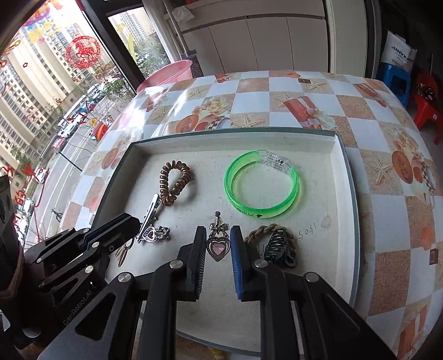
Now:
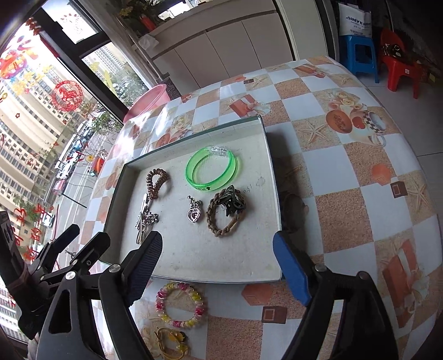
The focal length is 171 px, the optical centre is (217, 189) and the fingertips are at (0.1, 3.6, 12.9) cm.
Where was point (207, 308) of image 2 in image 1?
out of view
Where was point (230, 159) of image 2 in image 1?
[295, 181]
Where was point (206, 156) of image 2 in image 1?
[254, 162]
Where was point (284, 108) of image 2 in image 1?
[350, 129]
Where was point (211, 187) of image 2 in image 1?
[263, 215]
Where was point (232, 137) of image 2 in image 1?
[293, 147]
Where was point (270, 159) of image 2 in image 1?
[354, 200]
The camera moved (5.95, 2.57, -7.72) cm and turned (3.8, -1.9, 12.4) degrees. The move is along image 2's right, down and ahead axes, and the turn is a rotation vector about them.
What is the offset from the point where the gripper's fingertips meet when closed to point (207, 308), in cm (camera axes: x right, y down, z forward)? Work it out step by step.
Match in image 1: out of view, so can't triangulate
Depth by eye ≈ 16.1 cm
Right of the camera ≈ -1.1 cm
Down from the camera ≈ 13.7 cm
From the fingertips = (right, down, depth) - fingertips = (-1.1, 13.7, 16.1) - (0.1, 3.6, 12.9) = (-1.2, 10.1, 3.2) cm
Is that point where the fingertips would close? no
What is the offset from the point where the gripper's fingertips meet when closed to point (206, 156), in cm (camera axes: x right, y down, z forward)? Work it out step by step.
Match in image 1: (254, 162)
Lens distortion: small
Corrected for the turn = (254, 162) rotated by (-3.8, 1.9, -12.4) degrees = (254, 165)
Disparity in x = 254 - 206 = 48 px
Pixels from centre = 254 - 217 = 37 px
Depth = (focal length * move right - pixels from centre * move ahead) / disparity = (171 * 5.95 - 37 * (-7.72)) / 48 = (1017.45 - (-285.64)) / 48 = 1303.09 / 48 = 27.1 cm
Right of the camera ≈ -1.6 cm
Down from the camera ≈ -5.4 cm
From the fingertips = (right, down, depth) - fingertips = (-1.6, -5.4, 27.1) - (0.1, 3.6, 12.9) = (-1.7, -9.0, 14.2) cm
Is that point where the fingertips would close? no
